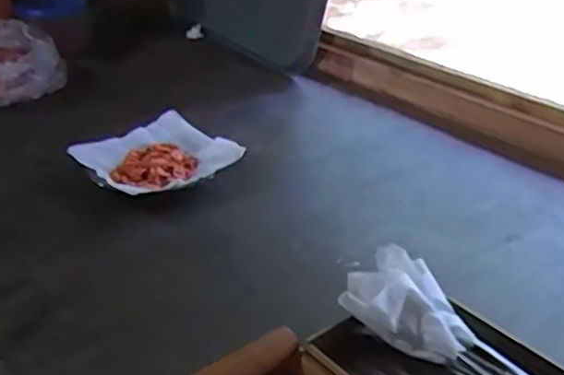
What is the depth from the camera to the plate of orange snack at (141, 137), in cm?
90.0
